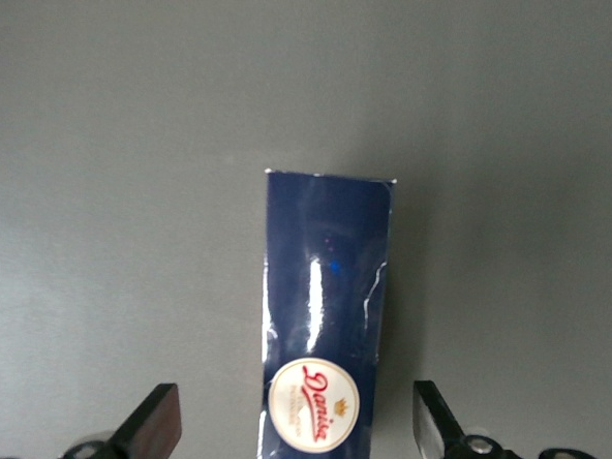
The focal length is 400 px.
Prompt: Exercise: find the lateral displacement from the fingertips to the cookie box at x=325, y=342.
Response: Probably 13 millimeters to the right.

